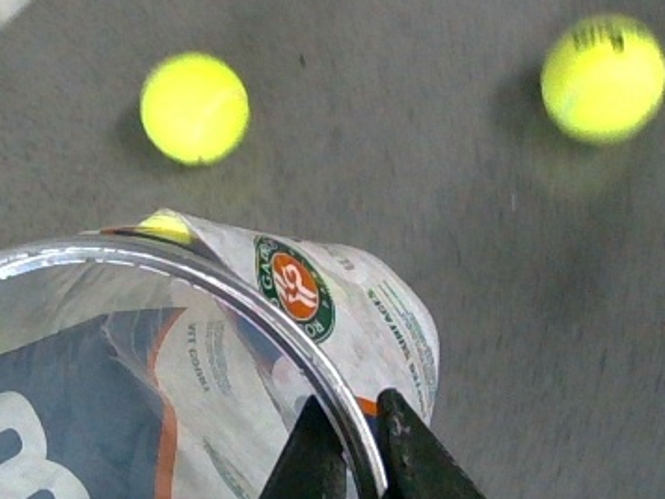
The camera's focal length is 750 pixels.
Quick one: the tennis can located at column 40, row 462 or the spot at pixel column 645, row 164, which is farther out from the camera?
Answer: the spot at pixel column 645, row 164
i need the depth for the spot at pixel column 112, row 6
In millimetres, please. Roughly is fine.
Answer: roughly 567 millimeters
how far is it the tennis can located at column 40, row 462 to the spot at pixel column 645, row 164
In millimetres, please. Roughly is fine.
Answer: roughly 440 millimeters
